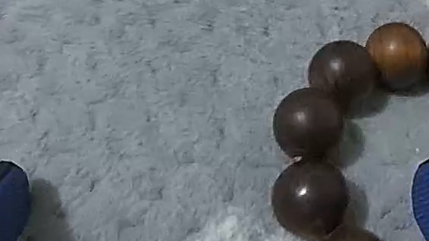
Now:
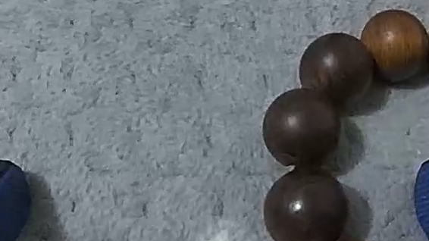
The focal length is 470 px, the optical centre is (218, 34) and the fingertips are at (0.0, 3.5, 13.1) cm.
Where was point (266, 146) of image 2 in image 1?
[276, 139]
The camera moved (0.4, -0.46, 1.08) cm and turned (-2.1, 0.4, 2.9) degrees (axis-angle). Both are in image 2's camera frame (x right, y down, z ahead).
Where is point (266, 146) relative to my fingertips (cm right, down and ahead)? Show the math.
Same point in image 1: (276, 139)
Lens distortion: small
Corrected for the turn = (276, 139) rotated by (2.1, -0.4, -2.9) degrees = (277, 118)
Shift in y = 118 - 146 = -28 px
Pixels from centre = 118 - 34 = 84 px
Depth = (focal length * move down - pixels from centre * move ahead) / shift = (470 * (-0.46) - 84 * 1.08) / (-28) = (-216.2 - 90.72) / (-28) = -306.92 / (-28) = 11.0 cm
Right of the camera = (x - centre x) * depth / focal length = (266 - 218) * 11.0 / 470 = 1.1 cm
Down from the camera = (y - centre y) * depth / focal length = (146 - 34) * 11.0 / 470 = 2.6 cm
From the fingertips = (right, down, depth) - fingertips = (1.1, 2.6, 11.0) - (0.0, 3.5, 13.1) = (1.1, -0.9, -2.1) cm
Would closing now pinch that exact spot? maybe
